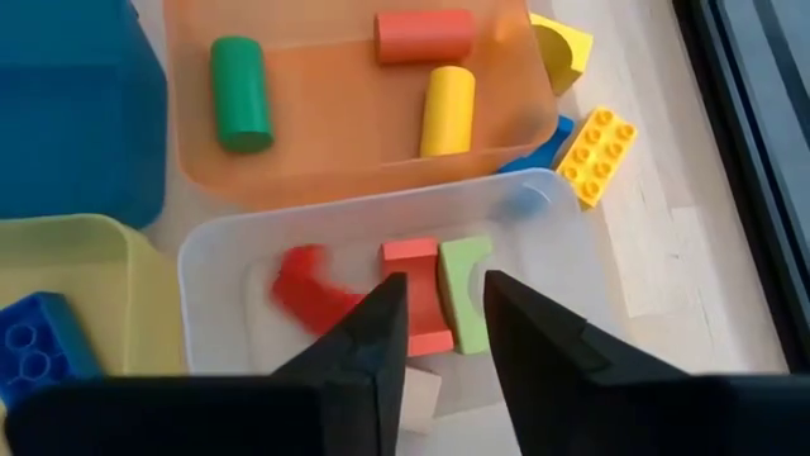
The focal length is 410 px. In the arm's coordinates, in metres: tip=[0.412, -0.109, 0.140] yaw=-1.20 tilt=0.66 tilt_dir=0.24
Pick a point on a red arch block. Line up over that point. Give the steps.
Red arch block: at (418, 298)
Spot straight below the gripper: (398, 329)
Gap right in the image ≈ 0.010 m
Gap up in the image ≈ 0.017 m
Image right, in the arm's axes = (cos(yaw), sin(yaw)) = (cos(-1.20), sin(-1.20)) = (0.362, -0.932)
Image up, in the arm's axes = (-sin(yaw), cos(yaw)) = (0.932, 0.362)
Move = gap right × image right + gap up × image up = 0.010 × (0.362, -0.932) + 0.017 × (0.932, 0.362) = (0.019, -0.003) m
Goal = tip + move = (0.412, -0.109) + (0.019, -0.003) = (0.431, -0.112) m
Distance to move = √(0.019² + (-0.003)²) = 0.019 m
Already lined up (within 0.02 m)? 0.019 < 0.02, so yes
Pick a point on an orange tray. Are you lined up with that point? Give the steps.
Orange tray: at (194, 175)
Spot straight below the gripper: (398, 329)
Gap right in the image ≈ -0.101 m
Gap up in the image ≈ 0.066 m
Image right, in the arm's axes = (cos(yaw), sin(yaw)) = (cos(-1.20), sin(-1.20)) = (0.362, -0.932)
Image up, in the arm's axes = (-sin(yaw), cos(yaw)) = (0.932, 0.362)
Move = gap right × image right + gap up × image up = -0.101 × (0.362, -0.932) + 0.066 × (0.932, 0.362) = (0.025, 0.118) m
Goal = tip + move = (0.412, -0.109) + (0.025, 0.118) = (0.437, 0.009) m
Distance to move = √(0.025² + 0.118²) = 0.121 m
Lined up (within 0.02 m)? 0.121 ≥ 0.02, so no
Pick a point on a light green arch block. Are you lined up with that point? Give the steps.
Light green arch block: at (465, 294)
Spot straight below the gripper: (398, 329)
Gap right in the image ≈ 0.033 m
Gap up in the image ≈ 0.017 m
Image right, in the arm's axes = (cos(yaw), sin(yaw)) = (cos(-1.20), sin(-1.20)) = (0.362, -0.932)
Image up, in the arm's axes = (-sin(yaw), cos(yaw)) = (0.932, 0.362)
Move = gap right × image right + gap up × image up = 0.033 × (0.362, -0.932) + 0.017 × (0.932, 0.362) = (0.028, -0.025) m
Goal = tip + move = (0.412, -0.109) + (0.028, -0.025) = (0.440, -0.134) m
Distance to move = √(0.028² + (-0.025)²) = 0.038 m
Lined up (within 0.02 m)? 0.038 ≥ 0.02, so no
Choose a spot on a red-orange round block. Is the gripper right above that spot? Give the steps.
Red-orange round block: at (424, 36)
Spot straight below the gripper: (398, 329)
Gap right in the image ≈ 0.012 m
Gap up in the image ≈ 0.175 m
Image right, in the arm's axes = (cos(yaw), sin(yaw)) = (cos(-1.20), sin(-1.20)) = (0.362, -0.932)
Image up, in the arm's axes = (-sin(yaw), cos(yaw)) = (0.932, 0.362)
Move = gap right × image right + gap up × image up = 0.012 × (0.362, -0.932) + 0.175 × (0.932, 0.362) = (0.167, 0.052) m
Goal = tip + move = (0.412, -0.109) + (0.167, 0.052) = (0.579, -0.057) m
Distance to move = √(0.167² + 0.052²) = 0.175 m
Lined up (within 0.02 m)? 0.175 ≥ 0.02, so no
